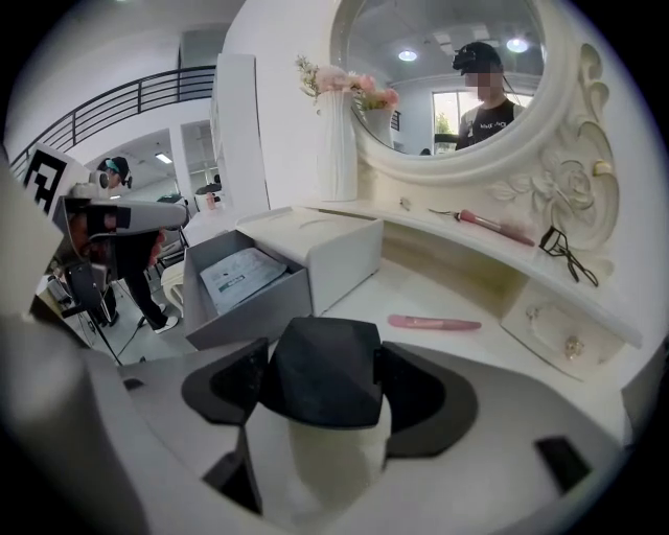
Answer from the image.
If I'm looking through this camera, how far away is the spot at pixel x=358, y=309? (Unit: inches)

around 7.2 in

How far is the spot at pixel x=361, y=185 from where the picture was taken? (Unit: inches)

around 13.5 in

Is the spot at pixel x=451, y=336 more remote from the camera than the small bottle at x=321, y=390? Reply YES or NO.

YES

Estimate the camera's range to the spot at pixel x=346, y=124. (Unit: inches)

around 10.0 in

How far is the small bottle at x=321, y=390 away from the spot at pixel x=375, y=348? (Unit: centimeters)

around 4.5 cm

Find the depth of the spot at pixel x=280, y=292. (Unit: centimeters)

around 13.1 cm

